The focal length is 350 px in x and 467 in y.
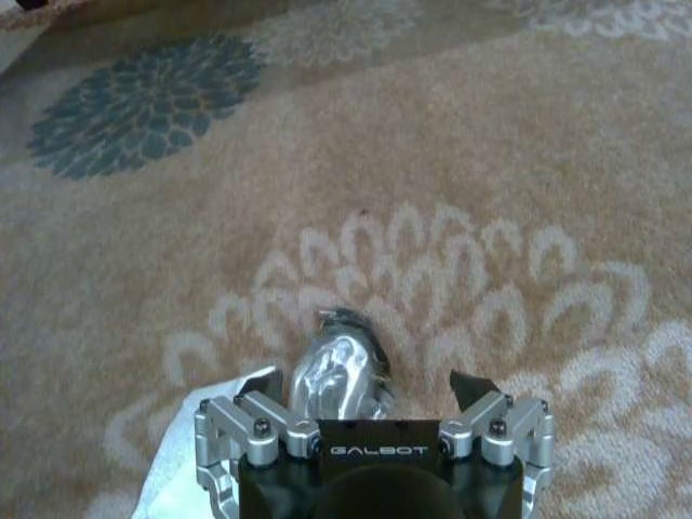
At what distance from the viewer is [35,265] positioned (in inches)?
14.03

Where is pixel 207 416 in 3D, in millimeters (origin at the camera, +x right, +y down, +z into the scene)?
(-59, 47, 140)

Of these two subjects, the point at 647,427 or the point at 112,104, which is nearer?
the point at 647,427

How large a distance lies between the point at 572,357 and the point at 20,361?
428 millimetres

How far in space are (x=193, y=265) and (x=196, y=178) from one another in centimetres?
11.3

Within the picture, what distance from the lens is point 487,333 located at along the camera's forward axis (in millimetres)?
249

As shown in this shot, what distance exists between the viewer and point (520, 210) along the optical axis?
31.0 cm

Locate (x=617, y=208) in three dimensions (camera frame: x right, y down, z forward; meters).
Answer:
(0.225, -0.035, 0.296)

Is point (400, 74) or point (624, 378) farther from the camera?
point (400, 74)

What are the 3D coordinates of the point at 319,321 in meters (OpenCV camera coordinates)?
(-0.026, 0.034, 0.274)

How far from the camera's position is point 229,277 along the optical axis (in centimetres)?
31.1

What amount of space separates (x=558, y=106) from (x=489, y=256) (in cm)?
20.2

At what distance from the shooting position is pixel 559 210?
0.996 feet

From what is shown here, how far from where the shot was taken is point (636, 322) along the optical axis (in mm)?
238

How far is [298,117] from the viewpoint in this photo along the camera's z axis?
0.450 metres

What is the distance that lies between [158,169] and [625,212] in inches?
19.27

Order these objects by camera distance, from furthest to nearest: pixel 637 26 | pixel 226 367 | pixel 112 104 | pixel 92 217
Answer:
pixel 112 104 > pixel 637 26 > pixel 92 217 > pixel 226 367

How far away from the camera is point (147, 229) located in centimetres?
36.5

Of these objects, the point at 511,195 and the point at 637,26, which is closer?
the point at 511,195

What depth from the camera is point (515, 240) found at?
292 mm

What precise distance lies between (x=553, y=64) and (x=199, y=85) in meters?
0.505

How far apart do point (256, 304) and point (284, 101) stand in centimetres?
27.0

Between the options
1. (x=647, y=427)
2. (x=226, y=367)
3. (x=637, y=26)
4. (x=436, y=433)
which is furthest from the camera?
(x=637, y=26)
